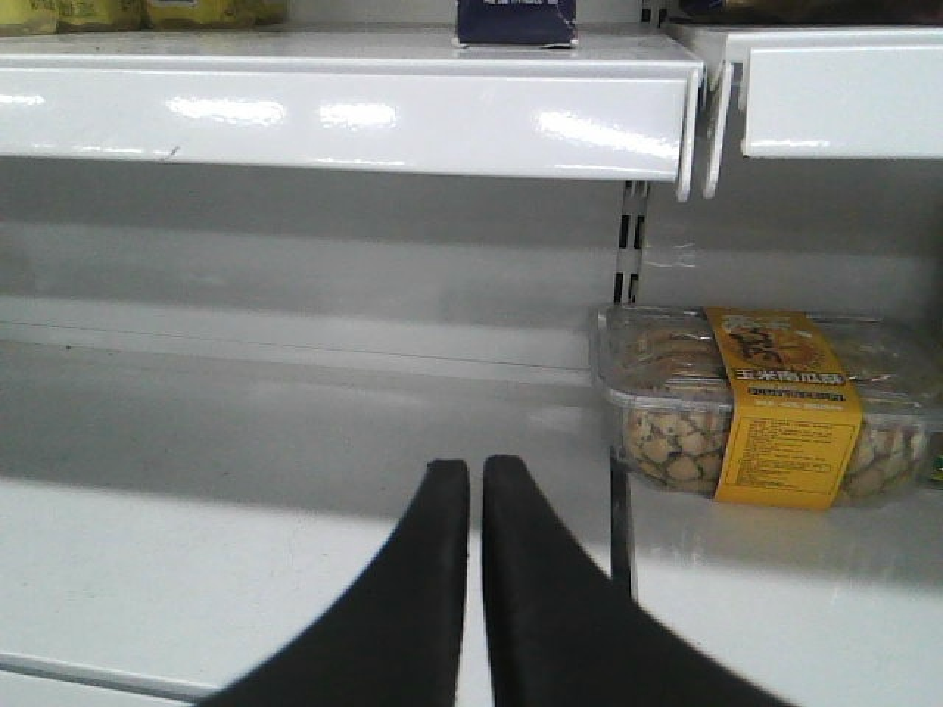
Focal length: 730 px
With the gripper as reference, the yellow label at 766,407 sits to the right.
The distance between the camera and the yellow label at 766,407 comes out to 438 mm.
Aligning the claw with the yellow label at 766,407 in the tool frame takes 182 mm to the right and 131 mm down.
